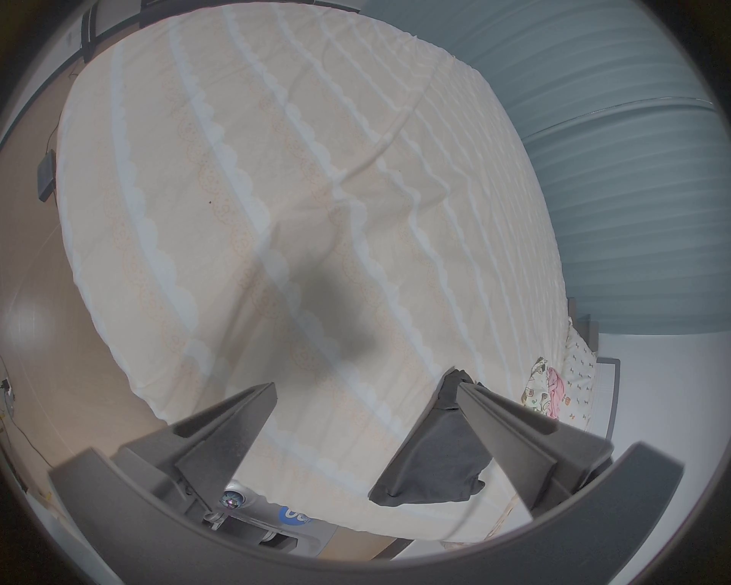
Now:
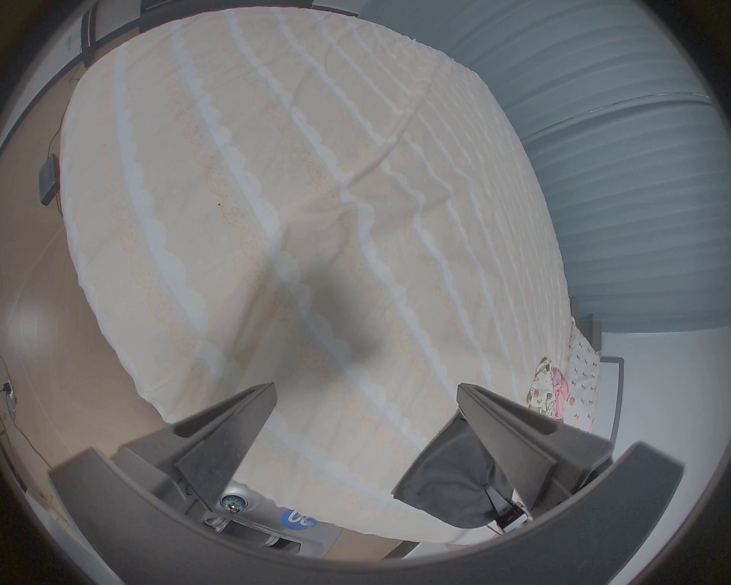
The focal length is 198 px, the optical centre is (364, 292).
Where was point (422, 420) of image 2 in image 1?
[414, 419]
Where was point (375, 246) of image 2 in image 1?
[367, 244]
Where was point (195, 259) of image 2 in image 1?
[186, 257]
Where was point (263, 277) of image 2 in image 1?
[253, 275]
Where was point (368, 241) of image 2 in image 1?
[361, 239]
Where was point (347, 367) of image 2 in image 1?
[337, 365]
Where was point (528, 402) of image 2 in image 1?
[523, 402]
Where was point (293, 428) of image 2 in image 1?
[283, 425]
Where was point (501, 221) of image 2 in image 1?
[499, 220]
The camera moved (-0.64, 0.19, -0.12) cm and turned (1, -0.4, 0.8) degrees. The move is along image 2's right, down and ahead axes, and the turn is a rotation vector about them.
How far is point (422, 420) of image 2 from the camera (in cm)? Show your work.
Same point in image 1: (414, 419)
Lens distortion: too large to triangulate
Depth ≈ 19.9 cm
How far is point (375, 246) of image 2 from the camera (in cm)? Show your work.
Same point in image 1: (367, 244)
Lens distortion: small
With the camera's turn undone = (367, 244) rotated by (-1, 0.4, -0.8) degrees = (368, 248)
Parallax in x = 368 − 375 = -7 px, too small to triangulate
Depth ≈ 18.1 cm
